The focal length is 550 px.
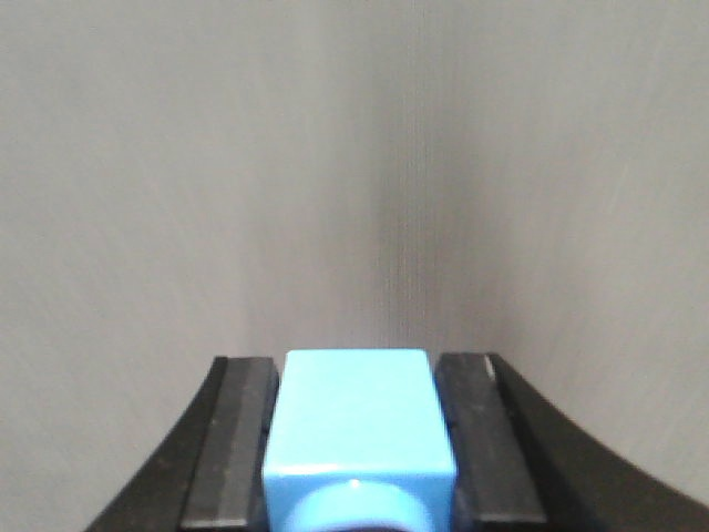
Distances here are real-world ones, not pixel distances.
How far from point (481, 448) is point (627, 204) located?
23.7cm

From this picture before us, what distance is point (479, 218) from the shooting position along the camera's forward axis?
28.7cm

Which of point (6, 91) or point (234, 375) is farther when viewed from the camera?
point (6, 91)

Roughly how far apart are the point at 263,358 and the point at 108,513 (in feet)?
0.126

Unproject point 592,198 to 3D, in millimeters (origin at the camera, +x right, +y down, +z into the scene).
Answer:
(123, -25, 283)

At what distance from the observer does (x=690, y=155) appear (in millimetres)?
286

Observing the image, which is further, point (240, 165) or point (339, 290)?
point (240, 165)

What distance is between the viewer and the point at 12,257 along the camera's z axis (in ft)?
1.016

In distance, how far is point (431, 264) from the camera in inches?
11.18

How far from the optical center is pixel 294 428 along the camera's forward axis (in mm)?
86

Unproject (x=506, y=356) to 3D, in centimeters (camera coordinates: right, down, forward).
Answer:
(7.5, 5.4, 27.1)

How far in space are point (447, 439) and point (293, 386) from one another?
2.8 cm

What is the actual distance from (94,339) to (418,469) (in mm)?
261

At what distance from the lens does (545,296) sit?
0.901 ft

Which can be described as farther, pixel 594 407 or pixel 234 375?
pixel 594 407

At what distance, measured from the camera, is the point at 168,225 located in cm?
30.5

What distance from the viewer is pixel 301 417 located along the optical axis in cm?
8.8

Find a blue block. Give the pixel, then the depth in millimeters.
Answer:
(361, 415), 88 millimeters
